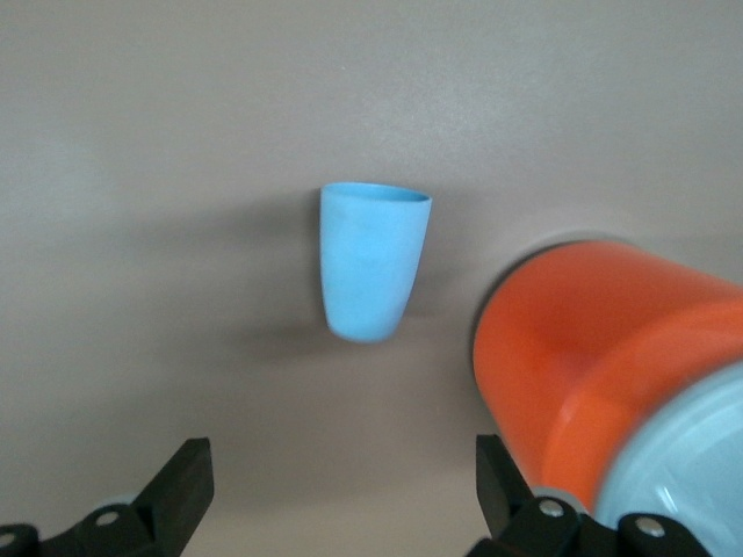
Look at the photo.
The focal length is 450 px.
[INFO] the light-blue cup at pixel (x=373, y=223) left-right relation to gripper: Right.
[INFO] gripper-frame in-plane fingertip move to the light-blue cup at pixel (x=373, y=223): Right 1.1 cm; up 8.1 cm.
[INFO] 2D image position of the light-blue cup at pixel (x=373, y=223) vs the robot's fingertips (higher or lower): Higher.
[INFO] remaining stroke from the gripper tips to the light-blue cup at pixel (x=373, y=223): 13.9 cm.
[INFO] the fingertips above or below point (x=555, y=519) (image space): Above.
